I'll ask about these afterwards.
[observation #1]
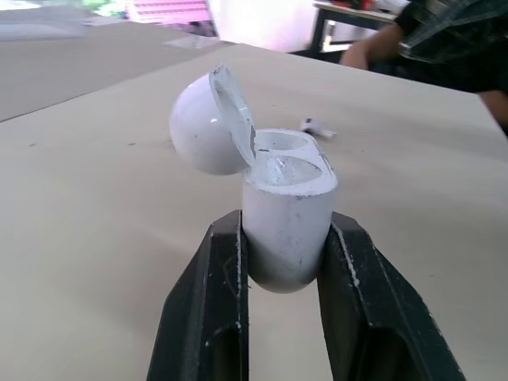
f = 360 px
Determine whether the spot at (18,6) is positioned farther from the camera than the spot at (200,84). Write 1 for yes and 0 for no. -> 1
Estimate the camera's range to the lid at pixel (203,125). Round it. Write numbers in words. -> seven centimetres
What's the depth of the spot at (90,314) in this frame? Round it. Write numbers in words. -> thirteen centimetres
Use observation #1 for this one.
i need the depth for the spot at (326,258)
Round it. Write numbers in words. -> eight centimetres
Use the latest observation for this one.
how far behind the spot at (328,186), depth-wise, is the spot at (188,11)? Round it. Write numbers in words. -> ninety-nine centimetres
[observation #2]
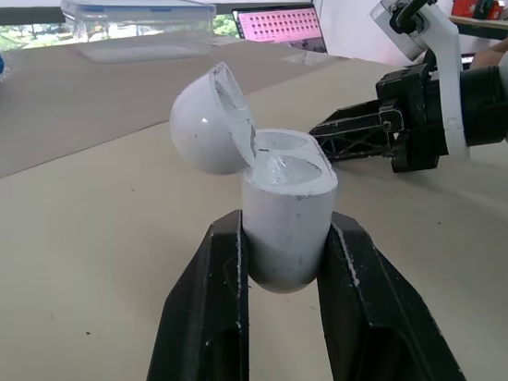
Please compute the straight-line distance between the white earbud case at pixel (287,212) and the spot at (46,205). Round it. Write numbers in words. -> seventeen centimetres
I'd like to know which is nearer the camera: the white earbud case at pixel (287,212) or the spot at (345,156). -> the white earbud case at pixel (287,212)
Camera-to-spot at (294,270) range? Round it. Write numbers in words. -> eight centimetres
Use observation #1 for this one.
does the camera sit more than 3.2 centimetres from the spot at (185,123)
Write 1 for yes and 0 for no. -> 1
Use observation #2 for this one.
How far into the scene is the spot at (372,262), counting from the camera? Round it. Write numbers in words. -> seven centimetres
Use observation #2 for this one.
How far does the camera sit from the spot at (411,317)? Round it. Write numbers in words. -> six centimetres
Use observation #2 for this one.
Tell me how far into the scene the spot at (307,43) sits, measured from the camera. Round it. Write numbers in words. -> one hundred ten centimetres
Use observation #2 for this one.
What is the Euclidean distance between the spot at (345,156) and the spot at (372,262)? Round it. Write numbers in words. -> nineteen centimetres
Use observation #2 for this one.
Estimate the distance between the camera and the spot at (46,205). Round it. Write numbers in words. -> nineteen centimetres
